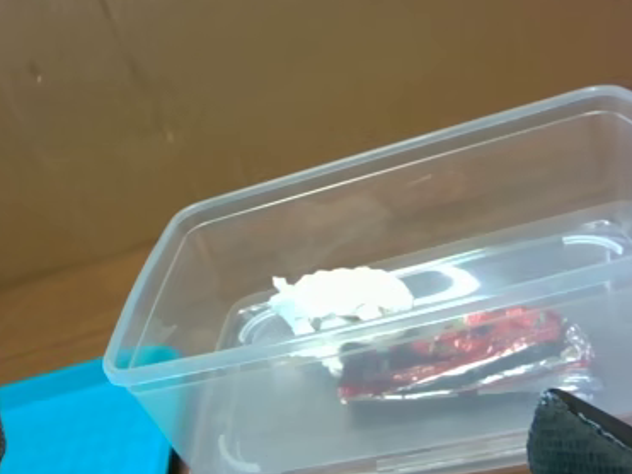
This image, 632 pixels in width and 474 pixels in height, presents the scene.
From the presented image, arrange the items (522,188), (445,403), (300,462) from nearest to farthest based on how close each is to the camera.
1. (445,403)
2. (300,462)
3. (522,188)

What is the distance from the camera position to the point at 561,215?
418mm

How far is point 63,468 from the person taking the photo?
372mm

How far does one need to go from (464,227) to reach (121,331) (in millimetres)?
260

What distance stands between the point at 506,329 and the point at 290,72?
393 mm

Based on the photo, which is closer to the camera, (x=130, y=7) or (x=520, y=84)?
(x=130, y=7)

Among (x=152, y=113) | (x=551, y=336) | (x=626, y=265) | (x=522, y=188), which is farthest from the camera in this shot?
(x=152, y=113)

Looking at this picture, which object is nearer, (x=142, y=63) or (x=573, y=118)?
(x=573, y=118)

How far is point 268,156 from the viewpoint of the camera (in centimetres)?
61.1

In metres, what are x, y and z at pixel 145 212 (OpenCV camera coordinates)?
(-0.202, -0.029, 0.636)

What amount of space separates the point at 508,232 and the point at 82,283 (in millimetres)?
461

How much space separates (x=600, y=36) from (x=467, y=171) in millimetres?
284

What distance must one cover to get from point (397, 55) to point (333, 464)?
0.406 m

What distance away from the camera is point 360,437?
297mm

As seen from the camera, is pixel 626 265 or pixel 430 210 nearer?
pixel 626 265

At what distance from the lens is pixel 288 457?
0.307 m

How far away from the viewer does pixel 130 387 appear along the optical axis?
0.867ft

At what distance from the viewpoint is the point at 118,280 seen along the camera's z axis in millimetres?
600

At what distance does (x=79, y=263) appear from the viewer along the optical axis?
0.666 meters

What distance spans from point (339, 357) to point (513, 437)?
106mm

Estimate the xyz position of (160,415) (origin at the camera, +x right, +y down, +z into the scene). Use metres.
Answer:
(-0.081, 0.092, 0.282)

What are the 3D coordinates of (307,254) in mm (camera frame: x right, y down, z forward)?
(-8, 14, 438)

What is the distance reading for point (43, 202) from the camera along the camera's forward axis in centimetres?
62.2
